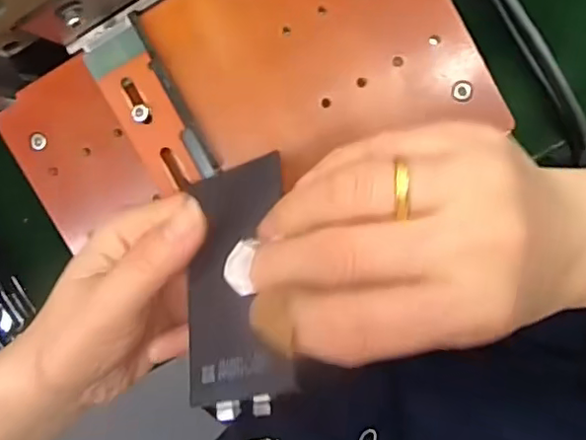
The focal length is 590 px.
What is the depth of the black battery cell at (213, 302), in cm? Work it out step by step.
Endpoints: (226, 170), (244, 399)
Real size ≈ 8.2 cm
Apparent size = √((244 − 226)² + (399 − 170)²) = 230 px
Depth = focal length × real size / apparent size = 590 × 8.2 / 230 = 21.0 cm
